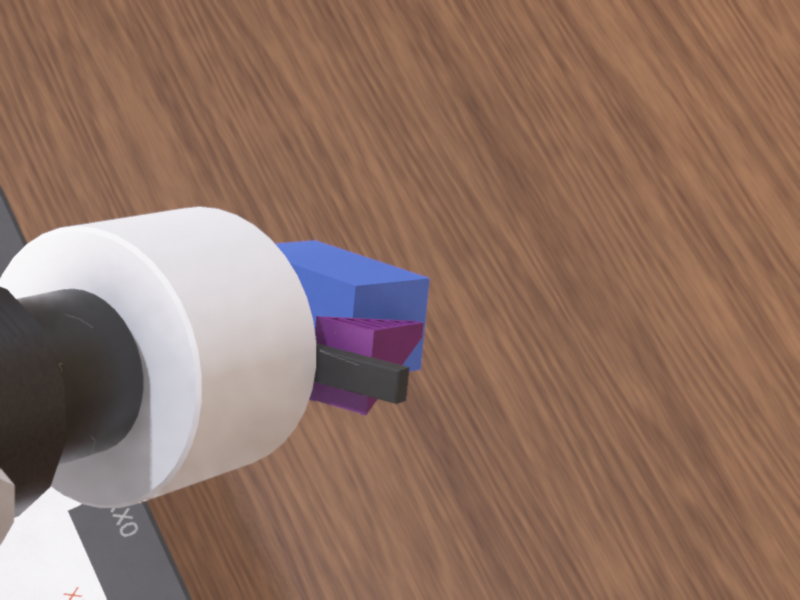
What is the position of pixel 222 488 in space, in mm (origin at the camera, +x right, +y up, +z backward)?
(-136, -144, -1431)

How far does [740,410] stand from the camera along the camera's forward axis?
1464 millimetres

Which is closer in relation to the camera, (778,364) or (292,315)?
(292,315)

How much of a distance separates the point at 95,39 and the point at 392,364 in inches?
44.57

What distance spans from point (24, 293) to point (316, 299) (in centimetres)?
10.3

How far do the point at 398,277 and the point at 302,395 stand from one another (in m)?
0.071

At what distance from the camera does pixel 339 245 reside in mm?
1518

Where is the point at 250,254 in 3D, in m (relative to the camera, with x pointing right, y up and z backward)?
(-0.041, 0.013, -0.519)

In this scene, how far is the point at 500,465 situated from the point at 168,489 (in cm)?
95.1

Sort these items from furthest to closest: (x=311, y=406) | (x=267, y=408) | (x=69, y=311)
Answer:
(x=311, y=406) > (x=267, y=408) > (x=69, y=311)

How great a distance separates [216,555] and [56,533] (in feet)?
2.235

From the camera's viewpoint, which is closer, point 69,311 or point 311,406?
point 69,311

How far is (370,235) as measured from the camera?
1.523 meters

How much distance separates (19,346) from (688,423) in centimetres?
106.5

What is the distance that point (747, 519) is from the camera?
1427 millimetres

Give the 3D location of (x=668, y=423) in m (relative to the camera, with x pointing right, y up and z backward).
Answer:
(0.209, -0.096, -1.458)

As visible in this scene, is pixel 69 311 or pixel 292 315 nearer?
pixel 69 311

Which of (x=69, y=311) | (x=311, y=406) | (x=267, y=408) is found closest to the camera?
(x=69, y=311)

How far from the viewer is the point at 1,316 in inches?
17.64

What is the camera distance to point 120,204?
1531mm

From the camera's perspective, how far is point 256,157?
155.1 centimetres

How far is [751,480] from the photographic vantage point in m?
1.440

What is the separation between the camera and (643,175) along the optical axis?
5.084 feet
